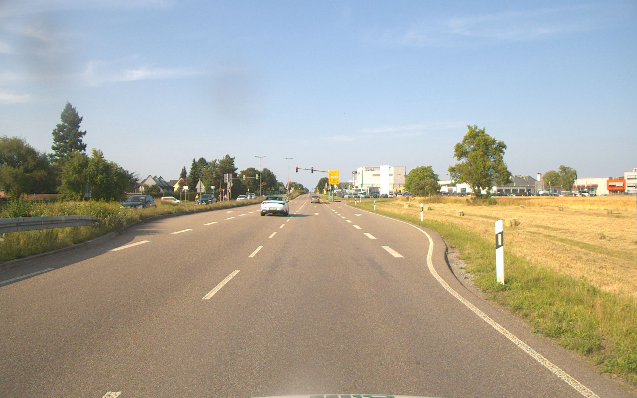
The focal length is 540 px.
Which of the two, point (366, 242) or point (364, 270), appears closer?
point (364, 270)

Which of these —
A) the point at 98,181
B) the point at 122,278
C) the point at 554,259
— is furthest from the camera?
the point at 98,181

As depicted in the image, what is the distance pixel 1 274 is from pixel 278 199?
2841cm

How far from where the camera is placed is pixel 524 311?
723cm

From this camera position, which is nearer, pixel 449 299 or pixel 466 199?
pixel 449 299

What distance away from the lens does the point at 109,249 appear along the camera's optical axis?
46.3 feet

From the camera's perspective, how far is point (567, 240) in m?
20.1

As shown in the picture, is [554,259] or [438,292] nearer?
[438,292]

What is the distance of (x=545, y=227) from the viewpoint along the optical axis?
27.7m

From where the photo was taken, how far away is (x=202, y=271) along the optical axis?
1044 centimetres

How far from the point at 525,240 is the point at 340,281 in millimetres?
13520

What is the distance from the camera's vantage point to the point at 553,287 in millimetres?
9221

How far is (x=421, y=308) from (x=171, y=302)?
345 cm

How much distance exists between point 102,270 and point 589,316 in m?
8.38

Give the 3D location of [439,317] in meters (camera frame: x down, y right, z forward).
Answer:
(1.48, 1.47, 6.83)

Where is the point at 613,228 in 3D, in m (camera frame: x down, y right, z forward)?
(1.51, 14.02, 25.89)

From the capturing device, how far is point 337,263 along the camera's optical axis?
40.1ft

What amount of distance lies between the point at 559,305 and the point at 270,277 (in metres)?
4.91

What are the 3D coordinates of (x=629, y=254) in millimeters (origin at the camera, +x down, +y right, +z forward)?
(1646, 8959, 15697)

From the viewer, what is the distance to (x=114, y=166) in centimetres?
7545

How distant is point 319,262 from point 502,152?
56.5m

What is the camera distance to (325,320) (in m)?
6.60

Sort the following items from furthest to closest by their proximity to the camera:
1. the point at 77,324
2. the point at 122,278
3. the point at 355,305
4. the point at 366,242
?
the point at 366,242 → the point at 122,278 → the point at 355,305 → the point at 77,324
